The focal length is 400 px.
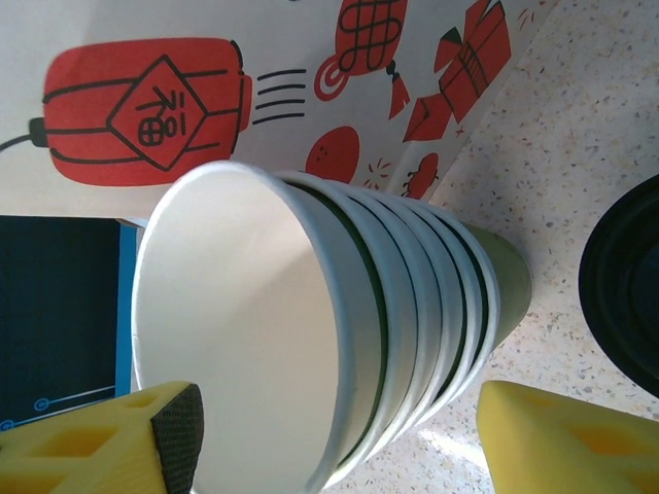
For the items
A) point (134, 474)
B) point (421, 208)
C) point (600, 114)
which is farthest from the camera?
point (600, 114)

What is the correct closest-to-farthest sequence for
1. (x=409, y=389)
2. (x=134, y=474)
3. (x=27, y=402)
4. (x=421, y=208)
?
(x=134, y=474)
(x=409, y=389)
(x=421, y=208)
(x=27, y=402)

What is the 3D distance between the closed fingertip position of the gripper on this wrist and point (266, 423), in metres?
0.061

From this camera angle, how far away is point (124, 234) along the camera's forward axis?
0.599 m

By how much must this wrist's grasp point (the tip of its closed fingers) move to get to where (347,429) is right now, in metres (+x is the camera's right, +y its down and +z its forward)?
(0.002, 0.003, -0.008)

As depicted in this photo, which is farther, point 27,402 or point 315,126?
point 27,402

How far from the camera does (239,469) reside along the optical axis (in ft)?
0.411

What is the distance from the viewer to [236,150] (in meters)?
0.142

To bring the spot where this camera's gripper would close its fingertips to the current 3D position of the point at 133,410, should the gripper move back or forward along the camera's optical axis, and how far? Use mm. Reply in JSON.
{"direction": "back", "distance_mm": 18}

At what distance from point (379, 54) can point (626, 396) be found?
8.00 inches

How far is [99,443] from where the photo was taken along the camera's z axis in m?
0.070

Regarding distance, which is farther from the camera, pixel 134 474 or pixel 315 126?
pixel 315 126

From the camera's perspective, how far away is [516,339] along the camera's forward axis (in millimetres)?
234

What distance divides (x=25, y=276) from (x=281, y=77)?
0.553m

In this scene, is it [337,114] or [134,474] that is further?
[337,114]

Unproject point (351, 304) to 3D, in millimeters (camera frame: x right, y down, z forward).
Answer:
(4, 11, 86)

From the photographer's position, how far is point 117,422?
0.070 m

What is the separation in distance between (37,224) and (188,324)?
511mm

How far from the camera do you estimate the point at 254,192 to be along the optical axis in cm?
12.0

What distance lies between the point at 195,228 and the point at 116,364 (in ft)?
2.001

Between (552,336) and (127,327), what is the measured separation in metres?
0.579

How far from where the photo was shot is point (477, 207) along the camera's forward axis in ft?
0.813

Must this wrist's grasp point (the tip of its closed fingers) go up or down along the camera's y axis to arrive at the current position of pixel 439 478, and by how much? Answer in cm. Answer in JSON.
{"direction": "down", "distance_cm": 11.7}

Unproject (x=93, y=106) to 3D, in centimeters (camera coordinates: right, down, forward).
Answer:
(-6.2, -3.7, 10.3)

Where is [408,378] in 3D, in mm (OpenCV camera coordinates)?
(20, 33, 105)

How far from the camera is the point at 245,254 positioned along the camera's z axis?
0.491 ft

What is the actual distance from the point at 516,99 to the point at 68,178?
8.95 inches
